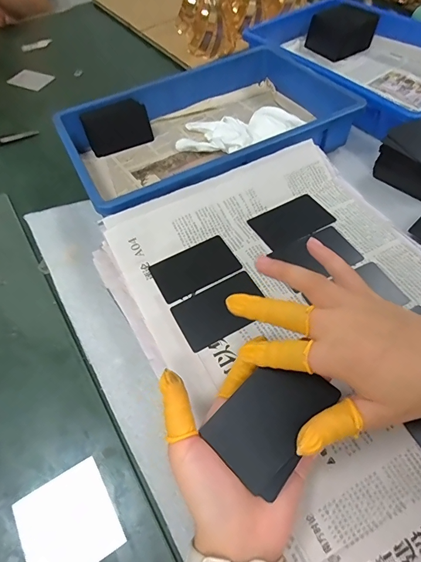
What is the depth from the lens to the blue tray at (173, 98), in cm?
52.9
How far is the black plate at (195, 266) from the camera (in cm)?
38.2
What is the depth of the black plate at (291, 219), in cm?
41.6
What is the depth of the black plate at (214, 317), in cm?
35.3
